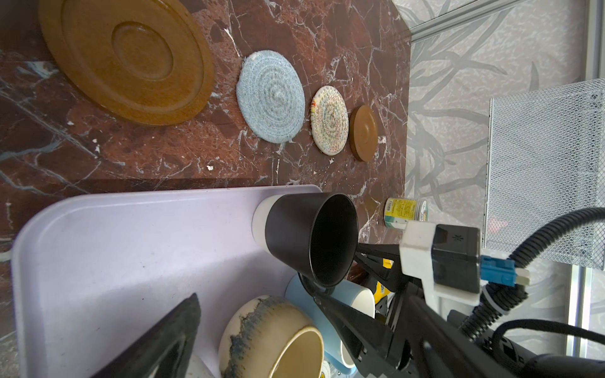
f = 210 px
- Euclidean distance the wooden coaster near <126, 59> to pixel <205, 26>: 0.08 metres
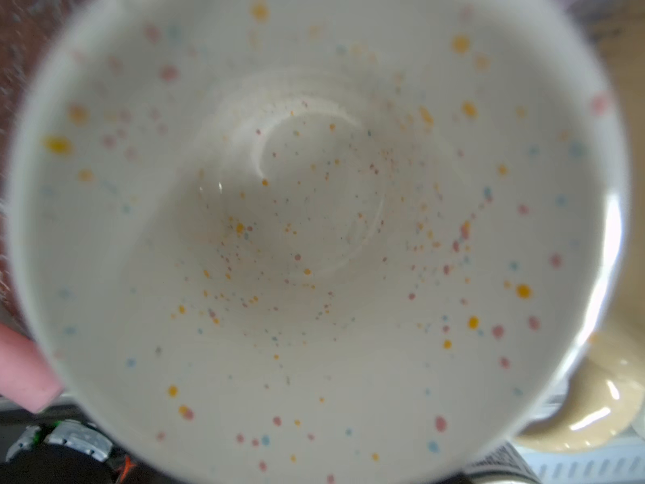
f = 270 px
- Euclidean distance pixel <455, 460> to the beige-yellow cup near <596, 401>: 0.05 metres
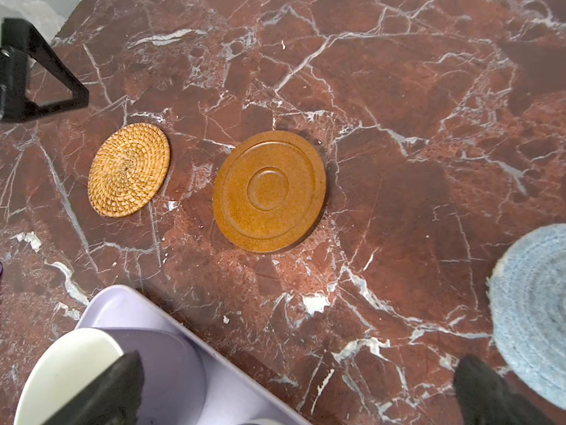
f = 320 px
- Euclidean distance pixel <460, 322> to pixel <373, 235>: 0.08 metres
